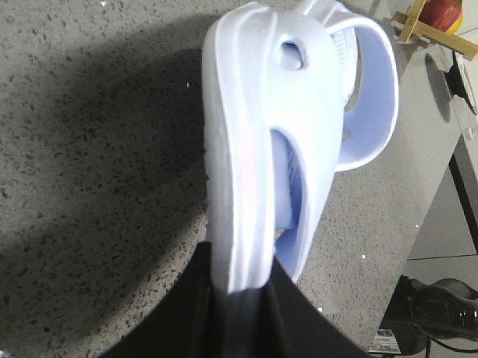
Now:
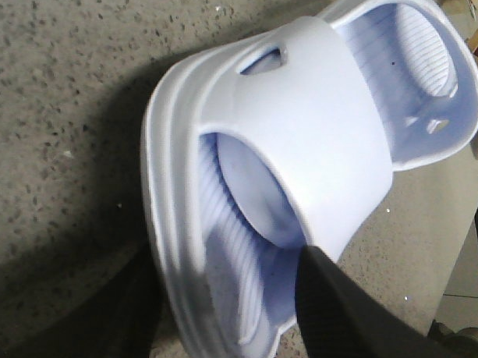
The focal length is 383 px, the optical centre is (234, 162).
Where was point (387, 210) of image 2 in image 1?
hidden
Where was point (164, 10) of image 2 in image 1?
[36, 9]
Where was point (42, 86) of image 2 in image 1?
out of view
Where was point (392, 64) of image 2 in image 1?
hidden
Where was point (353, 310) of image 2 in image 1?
on the gripper
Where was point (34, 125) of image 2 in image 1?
out of view
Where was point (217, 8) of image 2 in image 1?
[101, 2]
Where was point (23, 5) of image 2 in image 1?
out of view
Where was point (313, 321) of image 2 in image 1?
on the gripper
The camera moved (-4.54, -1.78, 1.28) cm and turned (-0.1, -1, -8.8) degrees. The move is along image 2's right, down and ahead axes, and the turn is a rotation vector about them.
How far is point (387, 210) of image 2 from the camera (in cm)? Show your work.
In image 1: hidden, so can't triangulate
Depth ≈ 37.1 cm
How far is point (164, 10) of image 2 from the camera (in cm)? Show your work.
In image 1: (36, 9)
Lens distortion: small
Corrected for the turn = (36, 9) rotated by (0.1, 1, 8.8) degrees = (70, -18)
Parallax in x = 70 - 164 = -94 px
Pixels from centre = 70 - 234 = -164 px
Depth = (focal length * move right - pixels from centre * move ahead) / parallax = (383 * (-4.54) - (-164) * 1.28) / (-94) = (-1738.82 - (-209.92)) / (-94) = -1528.9 / (-94) = 16.3 cm
